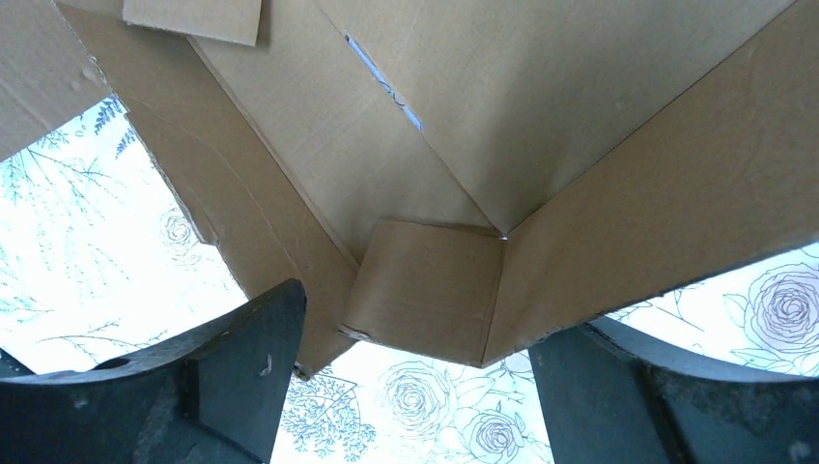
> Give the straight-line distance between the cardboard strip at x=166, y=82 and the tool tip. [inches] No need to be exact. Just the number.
5
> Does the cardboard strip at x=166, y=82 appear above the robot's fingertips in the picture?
yes
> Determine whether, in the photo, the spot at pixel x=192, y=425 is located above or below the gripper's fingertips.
below
